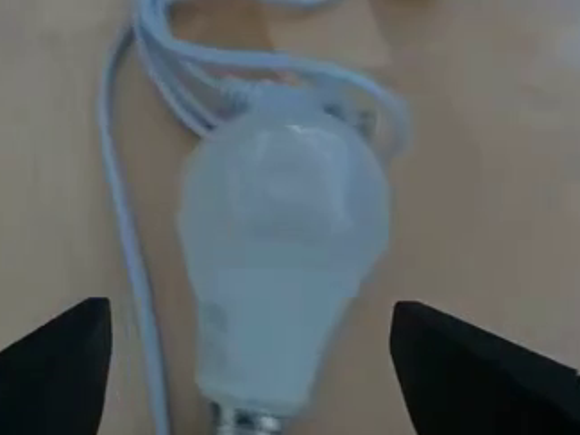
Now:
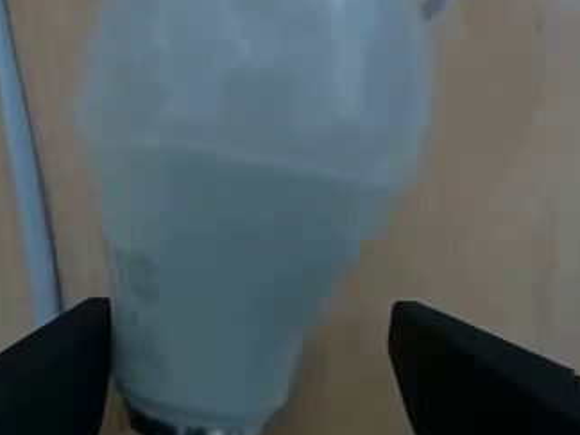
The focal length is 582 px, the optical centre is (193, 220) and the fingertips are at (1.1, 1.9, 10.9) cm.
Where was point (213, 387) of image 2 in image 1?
[272, 381]
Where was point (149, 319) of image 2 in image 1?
[222, 341]
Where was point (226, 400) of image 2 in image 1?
[280, 389]
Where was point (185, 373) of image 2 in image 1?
[246, 373]
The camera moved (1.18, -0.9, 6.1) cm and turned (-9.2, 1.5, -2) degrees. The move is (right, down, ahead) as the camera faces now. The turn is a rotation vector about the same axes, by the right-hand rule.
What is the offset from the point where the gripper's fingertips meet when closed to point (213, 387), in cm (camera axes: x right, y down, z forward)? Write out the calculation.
In image 1: (272, 381)
Lens distortion: small
With the camera's turn undone = (272, 381) rotated by (9.2, -1.5, 2) degrees = (250, 286)
Shift in y = 286 − 387 = -101 px
Pixels from centre = 286 − 220 = 66 px
Depth = (focal length × move down − pixels from centre × move ahead) / shift = (582 × (-0.9) − 66 × 6.1) / (-101) = (-523.8 − 402.6) / (-101) = -926.4 / (-101) = 9.2 cm
Right of the camera = (x − centre x) × depth / focal length = (213 − 193) × 9.2 / 582 = 0.3 cm
Down from the camera = (y − centre y) × depth / focal length = (387 − 220) × 9.2 / 582 = 2.6 cm
From the fingertips = (right, down, depth) − fingertips = (0.3, 2.6, 9.2) − (1.1, 1.9, 10.9) = (-0.8, 0.7, -1.7) cm
Would the fingertips close on that exact spot? yes
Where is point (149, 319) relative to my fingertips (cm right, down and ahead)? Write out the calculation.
In image 1: (222, 341)
Lens distortion: small
With the camera's turn undone = (222, 341) rotated by (9.2, -1.5, 2) degrees = (204, 246)
Shift in y = 246 − 319 = -73 px
Pixels from centre = 246 − 220 = 26 px
Depth = (focal length × move down − pixels from centre × move ahead) / shift = (582 × (-0.9) − 26 × 6.1) / (-73) = (-523.8 − 158.6) / (-73) = -682.4 / (-73) = 9.3 cm
Right of the camera = (x − centre x) × depth / focal length = (149 − 193) × 9.3 / 582 = -0.7 cm
Down from the camera = (y − centre y) × depth / focal length = (319 − 220) × 9.3 / 582 = 1.6 cm
From the fingertips = (right, down, depth) − fingertips = (-0.7, 1.6, 9.3) − (1.1, 1.9, 10.9) = (-1.8, -0.3, -1.6) cm
Would the fingertips close on that exact spot? yes
